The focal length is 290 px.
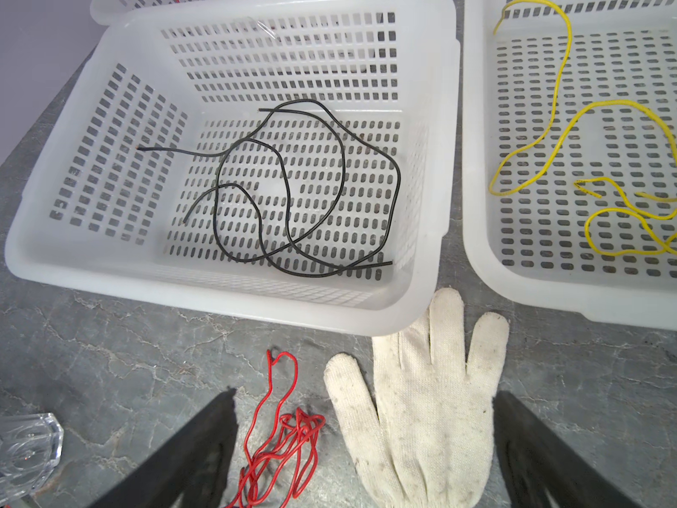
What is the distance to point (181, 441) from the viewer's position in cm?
8.0

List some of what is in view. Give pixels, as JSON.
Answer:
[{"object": "yellow cables", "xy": [570, 126]}, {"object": "black cables", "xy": [287, 197]}]

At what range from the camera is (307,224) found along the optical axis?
1.002 feet

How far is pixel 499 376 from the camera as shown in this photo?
22.4 cm

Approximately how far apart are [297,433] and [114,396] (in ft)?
0.679

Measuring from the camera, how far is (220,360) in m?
0.297

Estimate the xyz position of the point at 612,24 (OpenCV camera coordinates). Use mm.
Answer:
(295, -232, 274)

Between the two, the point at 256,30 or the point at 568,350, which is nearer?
the point at 568,350

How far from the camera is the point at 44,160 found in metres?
0.277

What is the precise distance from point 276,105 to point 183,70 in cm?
10.8

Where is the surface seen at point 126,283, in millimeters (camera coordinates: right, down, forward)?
(-146, 18, 215)

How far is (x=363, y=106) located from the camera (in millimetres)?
318

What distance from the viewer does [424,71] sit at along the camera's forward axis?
24.3 cm

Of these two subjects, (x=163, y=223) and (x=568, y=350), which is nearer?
(x=568, y=350)

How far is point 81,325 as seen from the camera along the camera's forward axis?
1.160 feet

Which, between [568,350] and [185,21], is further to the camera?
[185,21]

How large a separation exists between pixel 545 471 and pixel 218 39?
384mm

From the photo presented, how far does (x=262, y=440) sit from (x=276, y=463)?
0.83 inches
